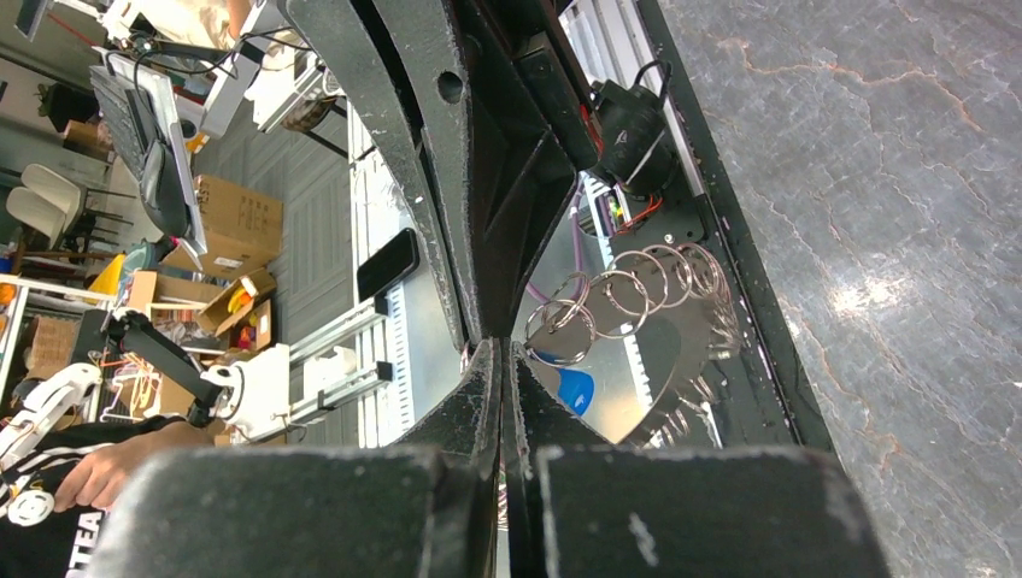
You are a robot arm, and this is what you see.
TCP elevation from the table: 0.395 meters
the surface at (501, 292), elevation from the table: 0.387 meters
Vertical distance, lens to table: 0.511 meters
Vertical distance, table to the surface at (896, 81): 0.000 meters
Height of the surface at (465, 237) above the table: 0.406 meters
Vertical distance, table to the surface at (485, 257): 0.396 meters
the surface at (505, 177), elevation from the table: 0.388 meters
